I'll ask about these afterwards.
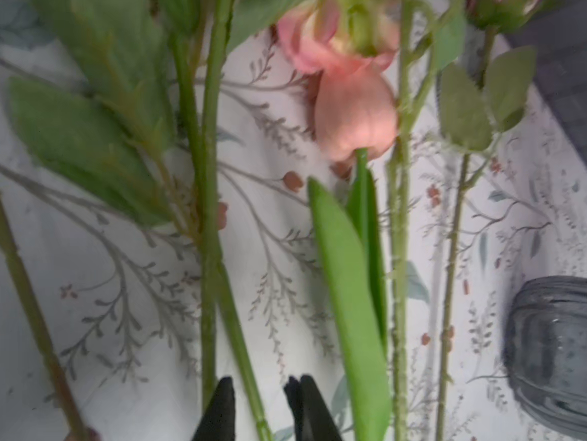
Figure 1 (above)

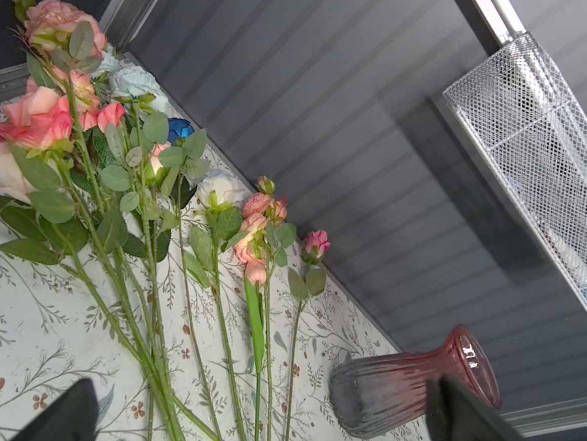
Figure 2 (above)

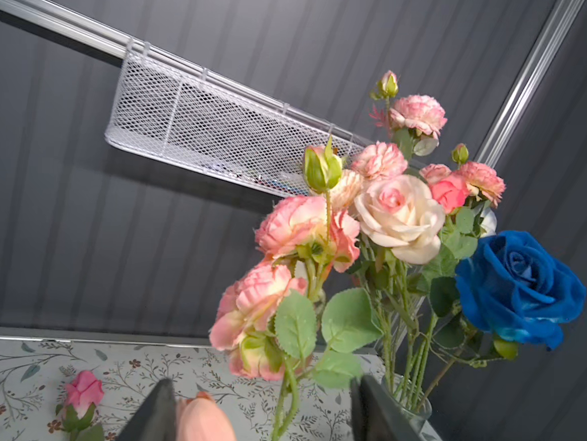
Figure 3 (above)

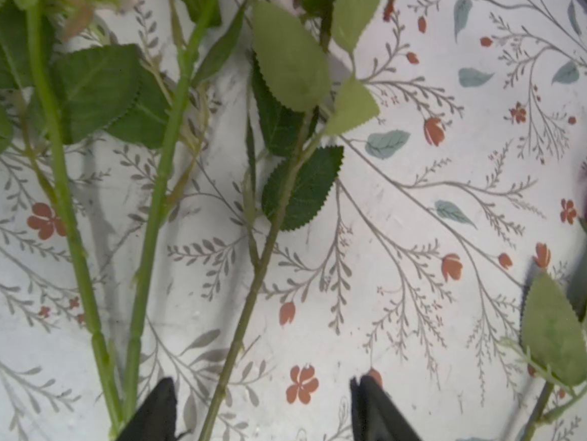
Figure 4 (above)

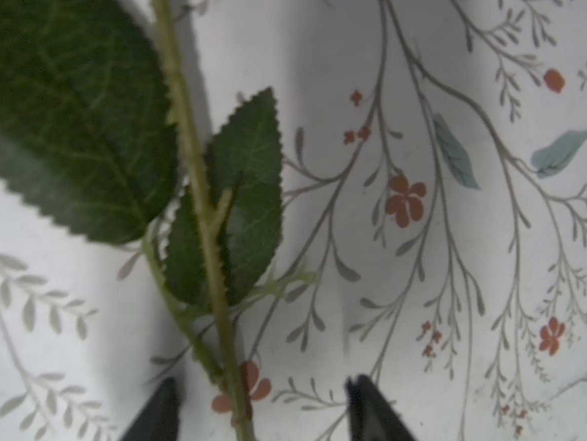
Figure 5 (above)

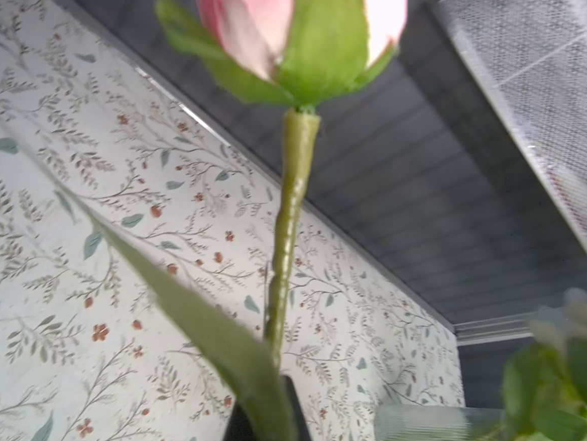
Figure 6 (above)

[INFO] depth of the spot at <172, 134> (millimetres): 489
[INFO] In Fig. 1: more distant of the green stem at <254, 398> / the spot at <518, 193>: spot at <518, 193>
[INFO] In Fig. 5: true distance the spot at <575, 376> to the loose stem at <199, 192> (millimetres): 174
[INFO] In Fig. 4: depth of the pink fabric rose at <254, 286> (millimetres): 148
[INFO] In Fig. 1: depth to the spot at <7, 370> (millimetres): 84
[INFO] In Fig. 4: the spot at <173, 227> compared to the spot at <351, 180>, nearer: spot at <173, 227>
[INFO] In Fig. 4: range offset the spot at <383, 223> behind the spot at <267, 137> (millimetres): 25
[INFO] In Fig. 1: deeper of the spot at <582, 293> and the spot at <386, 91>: spot at <582, 293>
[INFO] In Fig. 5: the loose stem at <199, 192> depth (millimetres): 86
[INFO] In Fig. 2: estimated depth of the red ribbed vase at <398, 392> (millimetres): 500
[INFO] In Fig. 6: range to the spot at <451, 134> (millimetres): 547
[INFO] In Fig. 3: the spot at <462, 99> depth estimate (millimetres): 744
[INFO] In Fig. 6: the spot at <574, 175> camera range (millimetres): 458
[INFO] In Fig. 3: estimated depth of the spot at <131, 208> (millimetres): 550
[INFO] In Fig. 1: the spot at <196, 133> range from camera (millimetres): 113
